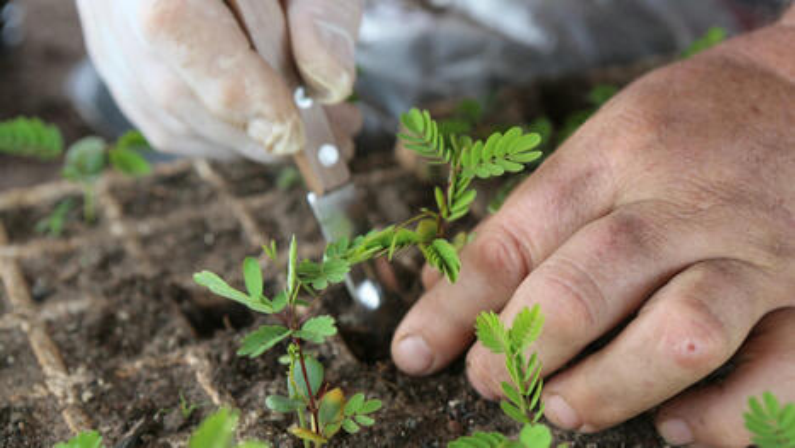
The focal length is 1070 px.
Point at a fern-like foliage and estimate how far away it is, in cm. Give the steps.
Pixel: (465, 157)
Opposite edges: (402, 143), (537, 159)
Size in the image = √((537 - 402)² + (159 - 143)²) = 136 px
Physical size ≈ 4.9 cm
Distance = focal length · physical size / size in the image = 1070 · 4.9 / 136 = 38.6 cm
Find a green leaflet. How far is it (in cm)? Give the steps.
Pixel: (232, 292)
Opposite edges: (194, 275), (273, 310)
Size in the image = √((273 - 194)² + (310 - 275)²) = 86 px
Physical size ≈ 2.8 cm
Distance = focal length · physical size / size in the image = 1070 · 2.8 / 86 = 34.8 cm
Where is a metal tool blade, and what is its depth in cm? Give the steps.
Pixel: (361, 280)
Opposite edges: (336, 189), (380, 358)
Size in the image = √((380 - 336)² + (358 - 189)²) = 175 px
Physical size ≈ 7.4 cm
Distance = focal length · physical size / size in the image = 1070 · 7.4 / 175 = 45.2 cm
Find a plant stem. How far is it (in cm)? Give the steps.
Pixel: (308, 389)
Opposite edges: (297, 338), (319, 435)
Size in the image = √((319 - 297)² + (435 - 338)²) = 99 px
Physical size ≈ 3.5 cm
Distance = focal length · physical size / size in the image = 1070 · 3.5 / 99 = 37.8 cm
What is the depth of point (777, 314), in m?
0.391
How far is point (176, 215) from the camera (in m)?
0.554
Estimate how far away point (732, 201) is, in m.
0.399
